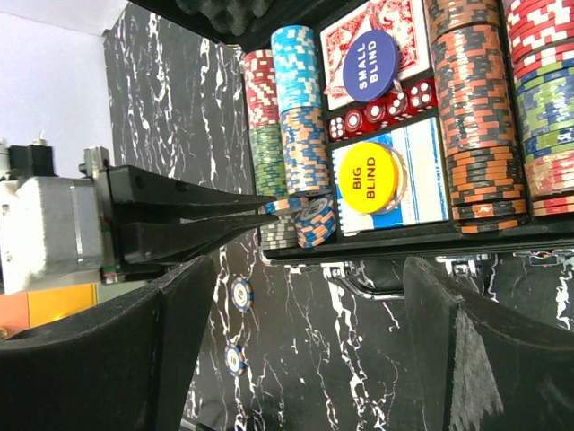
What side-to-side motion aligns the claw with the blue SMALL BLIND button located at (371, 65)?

Something like 4.0 cm to the right.

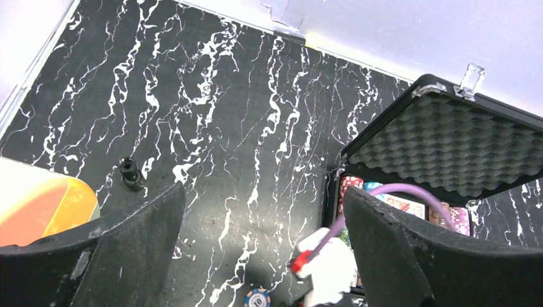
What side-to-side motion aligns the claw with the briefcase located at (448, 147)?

Something like 28.7 cm to the right.

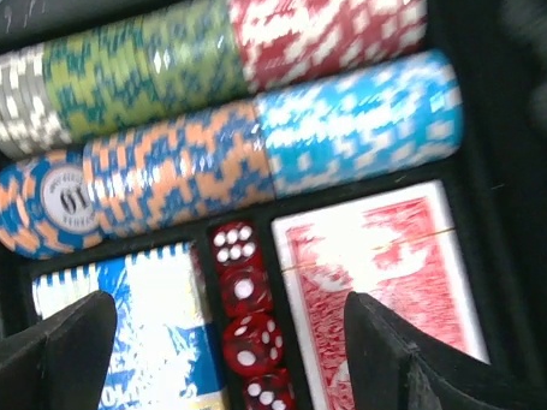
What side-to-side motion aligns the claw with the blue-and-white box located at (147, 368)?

Something like 3.3 cm to the left.

